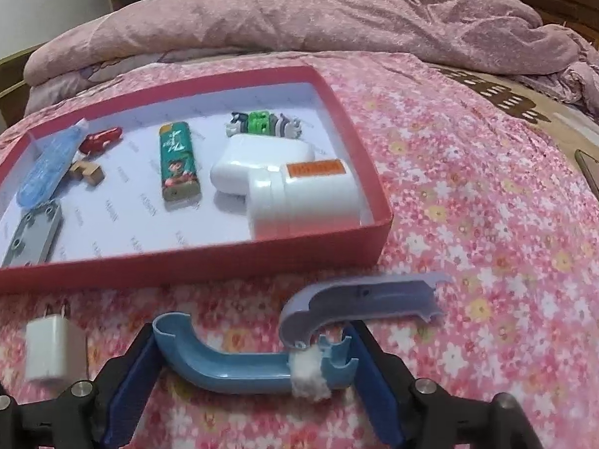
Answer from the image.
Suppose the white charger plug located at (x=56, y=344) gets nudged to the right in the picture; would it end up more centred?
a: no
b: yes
b
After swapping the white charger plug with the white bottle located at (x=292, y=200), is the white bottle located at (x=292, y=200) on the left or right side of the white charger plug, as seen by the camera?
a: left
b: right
a
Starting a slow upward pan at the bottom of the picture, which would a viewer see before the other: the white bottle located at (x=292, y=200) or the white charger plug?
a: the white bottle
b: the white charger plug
b
